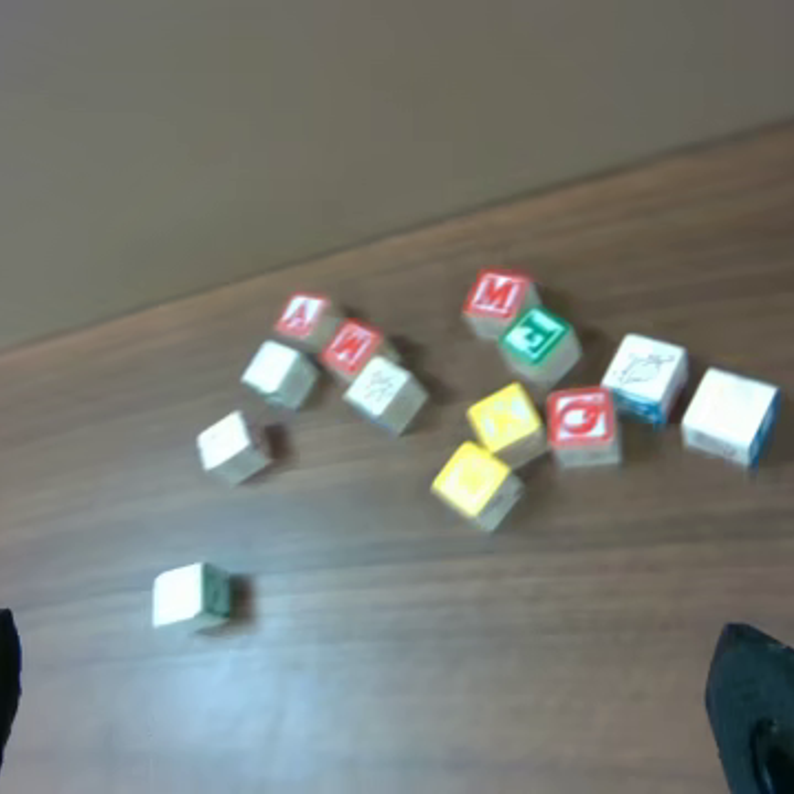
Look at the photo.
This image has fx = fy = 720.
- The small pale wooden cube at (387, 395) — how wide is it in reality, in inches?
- 1.6 inches.
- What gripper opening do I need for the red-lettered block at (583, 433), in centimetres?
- 3.2 centimetres.
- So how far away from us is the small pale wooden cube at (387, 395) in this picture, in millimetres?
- 406 millimetres.
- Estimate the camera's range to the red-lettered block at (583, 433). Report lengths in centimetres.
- 34.8 centimetres.
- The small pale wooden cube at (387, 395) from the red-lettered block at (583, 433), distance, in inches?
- 4.4 inches.
